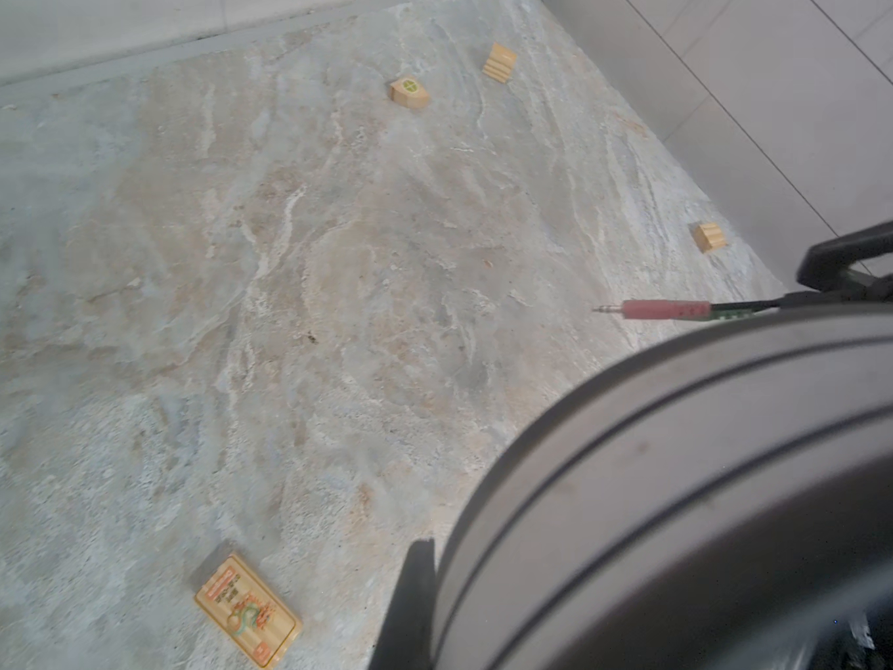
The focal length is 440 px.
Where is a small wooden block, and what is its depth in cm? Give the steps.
Pixel: (236, 600)
Edge pixels: (213, 575), (286, 650)
Size in the image = sqrt((286 - 213)^2 + (650 - 575)^2) = 105 px
Physical size: about 5.9 cm
Depth = focal length * physical size / size in the image = 440 * 5.9 / 105 = 24.7 cm
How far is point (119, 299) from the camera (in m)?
0.31
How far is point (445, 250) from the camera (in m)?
0.41
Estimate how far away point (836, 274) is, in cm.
17.2
